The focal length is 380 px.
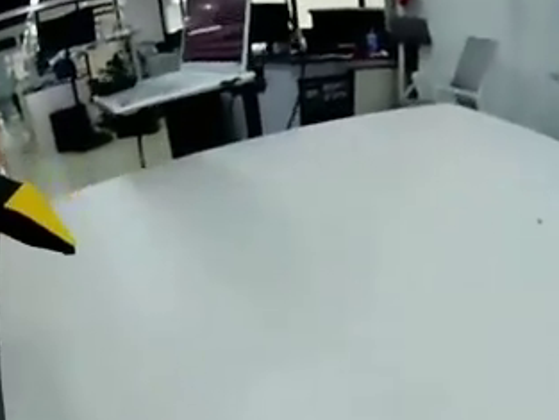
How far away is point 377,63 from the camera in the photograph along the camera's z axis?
6.963 feet

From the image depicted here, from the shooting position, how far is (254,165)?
1.828ft

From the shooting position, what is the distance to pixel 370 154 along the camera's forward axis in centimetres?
57.8

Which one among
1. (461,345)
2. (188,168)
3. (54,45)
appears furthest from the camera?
(54,45)

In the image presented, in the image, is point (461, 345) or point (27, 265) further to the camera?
point (27, 265)

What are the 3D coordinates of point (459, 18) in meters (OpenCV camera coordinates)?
(1.049, -1.073, 1.762)

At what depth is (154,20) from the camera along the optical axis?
4.335 meters

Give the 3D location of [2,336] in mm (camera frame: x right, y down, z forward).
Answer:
(-232, 105, 245)

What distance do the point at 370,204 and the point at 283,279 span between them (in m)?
0.168

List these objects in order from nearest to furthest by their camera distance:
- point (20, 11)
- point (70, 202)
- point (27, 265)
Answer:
point (27, 265), point (70, 202), point (20, 11)

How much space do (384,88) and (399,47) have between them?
284mm

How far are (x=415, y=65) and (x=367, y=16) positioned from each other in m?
0.665

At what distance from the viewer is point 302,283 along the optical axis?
31.2 centimetres

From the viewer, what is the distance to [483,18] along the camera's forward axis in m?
1.621

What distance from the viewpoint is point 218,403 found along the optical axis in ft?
0.689

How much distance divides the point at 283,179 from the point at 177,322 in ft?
0.906

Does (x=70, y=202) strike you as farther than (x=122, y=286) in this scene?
Yes

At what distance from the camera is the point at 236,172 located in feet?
1.753

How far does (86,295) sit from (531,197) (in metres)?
0.561

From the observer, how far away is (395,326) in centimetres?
26.7

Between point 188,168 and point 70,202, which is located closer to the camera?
point 70,202

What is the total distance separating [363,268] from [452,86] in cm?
195.0

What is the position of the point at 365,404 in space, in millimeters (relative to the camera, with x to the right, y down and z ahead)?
(58, 117, 209)
